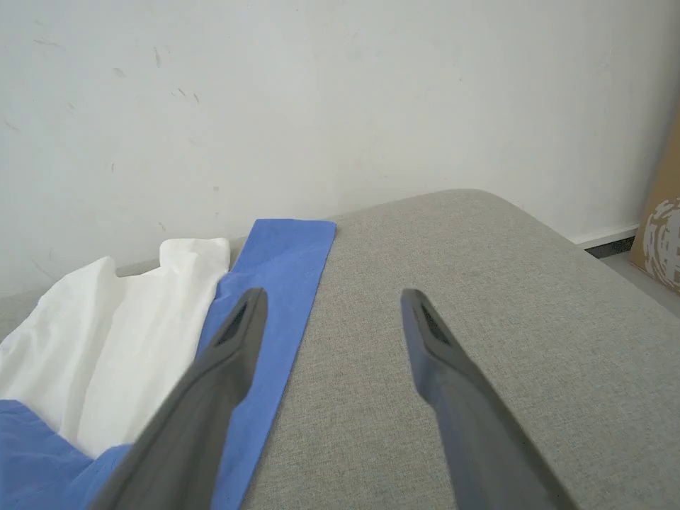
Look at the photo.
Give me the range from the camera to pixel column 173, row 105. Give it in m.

0.566 m

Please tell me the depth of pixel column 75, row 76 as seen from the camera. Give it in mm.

519 mm

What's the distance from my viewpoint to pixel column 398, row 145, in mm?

664 mm

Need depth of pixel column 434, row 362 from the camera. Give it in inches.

3.1 in

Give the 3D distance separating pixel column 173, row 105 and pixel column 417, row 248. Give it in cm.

46.6 cm

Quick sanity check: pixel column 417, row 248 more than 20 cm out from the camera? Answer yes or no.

Yes

